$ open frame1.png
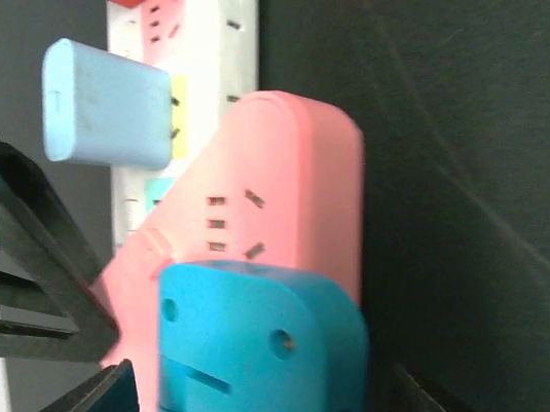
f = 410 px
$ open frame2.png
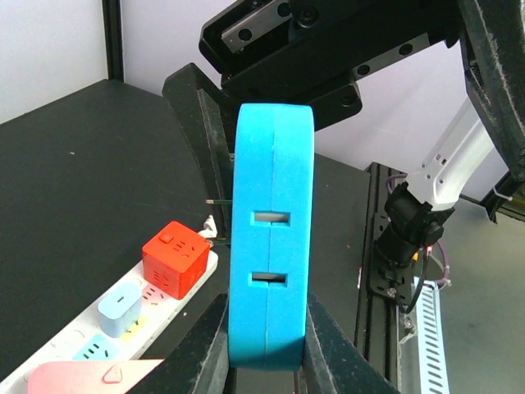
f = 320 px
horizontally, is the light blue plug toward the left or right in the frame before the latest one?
Left

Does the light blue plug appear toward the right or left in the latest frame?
Left

